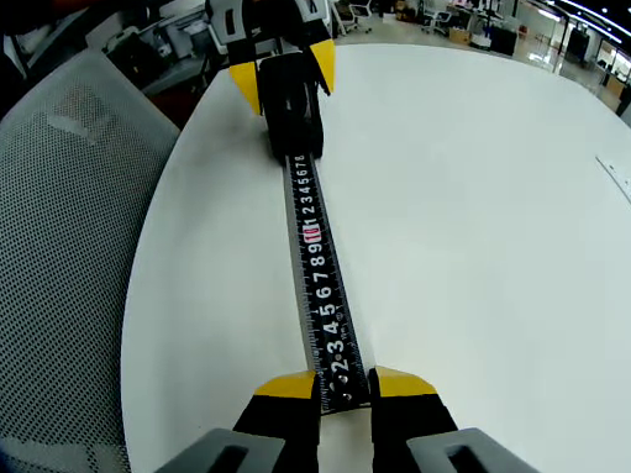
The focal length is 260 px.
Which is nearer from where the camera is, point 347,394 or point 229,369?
point 347,394

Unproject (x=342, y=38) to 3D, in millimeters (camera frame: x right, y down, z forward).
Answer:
(301, -2737, 2851)

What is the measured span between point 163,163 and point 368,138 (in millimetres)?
248

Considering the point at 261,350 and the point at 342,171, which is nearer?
the point at 261,350

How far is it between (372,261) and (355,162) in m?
0.097

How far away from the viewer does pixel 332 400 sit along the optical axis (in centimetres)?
10.3

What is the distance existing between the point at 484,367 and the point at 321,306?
0.330 feet

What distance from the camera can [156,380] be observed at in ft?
0.421

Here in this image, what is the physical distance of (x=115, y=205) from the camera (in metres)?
0.206

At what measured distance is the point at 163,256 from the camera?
0.185 meters

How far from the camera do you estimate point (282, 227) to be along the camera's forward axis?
0.605 ft

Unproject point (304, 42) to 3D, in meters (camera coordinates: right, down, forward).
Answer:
(-0.013, -0.158, 0.171)

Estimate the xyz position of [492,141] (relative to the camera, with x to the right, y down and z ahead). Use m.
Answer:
(0.188, -0.107, 0.224)

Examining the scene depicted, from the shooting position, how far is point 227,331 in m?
0.145

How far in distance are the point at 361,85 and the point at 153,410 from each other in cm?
40.9

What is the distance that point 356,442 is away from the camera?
0.101 m

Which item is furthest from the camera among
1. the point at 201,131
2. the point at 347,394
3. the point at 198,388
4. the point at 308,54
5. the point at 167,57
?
the point at 167,57

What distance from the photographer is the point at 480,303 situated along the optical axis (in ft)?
0.438

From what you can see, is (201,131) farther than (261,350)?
Yes

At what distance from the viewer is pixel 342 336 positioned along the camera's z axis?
12.2 cm

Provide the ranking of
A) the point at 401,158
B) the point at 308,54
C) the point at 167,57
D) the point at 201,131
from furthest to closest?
the point at 167,57 > the point at 201,131 > the point at 401,158 > the point at 308,54

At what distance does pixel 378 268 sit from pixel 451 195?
89 mm
